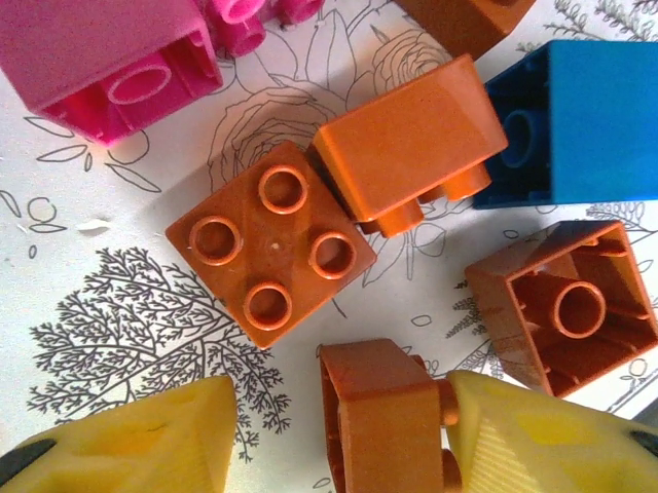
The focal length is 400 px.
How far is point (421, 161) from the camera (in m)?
0.07
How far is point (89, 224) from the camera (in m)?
0.09
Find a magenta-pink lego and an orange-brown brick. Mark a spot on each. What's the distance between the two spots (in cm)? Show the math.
Magenta-pink lego: at (104, 67), depth ≈ 6.4 cm
Orange-brown brick: at (272, 243), depth ≈ 8.1 cm
Offset across the image ≈ 3.7 cm
Depth offset = 8.1 − 6.4 = 1.7 cm
Total distance = √(offset across the image² + depth offset²) = √(3.7² + 1.7²) = 4.1 cm
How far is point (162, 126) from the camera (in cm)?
9.4
